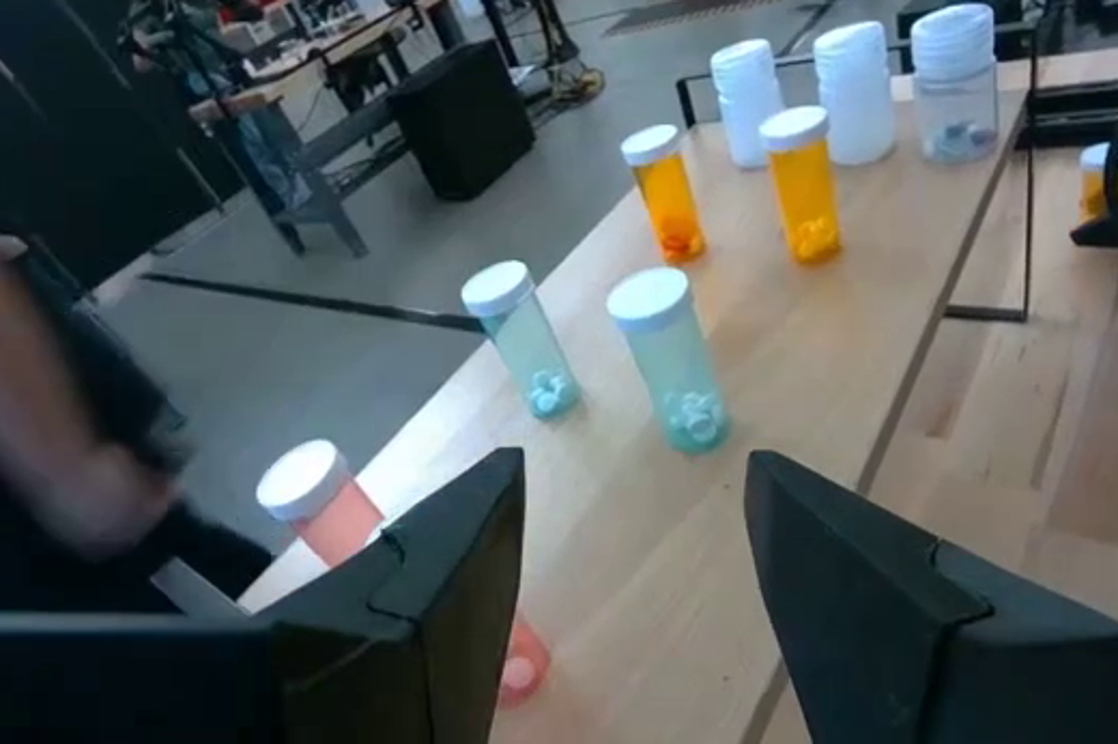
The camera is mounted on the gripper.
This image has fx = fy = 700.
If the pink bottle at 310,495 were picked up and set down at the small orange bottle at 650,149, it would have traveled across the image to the right.
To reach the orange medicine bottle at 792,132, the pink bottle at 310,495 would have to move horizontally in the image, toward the right.
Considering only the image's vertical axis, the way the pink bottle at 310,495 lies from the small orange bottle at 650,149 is down.
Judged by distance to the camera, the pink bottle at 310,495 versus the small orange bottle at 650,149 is closer.
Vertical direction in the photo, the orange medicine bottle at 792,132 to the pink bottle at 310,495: down.
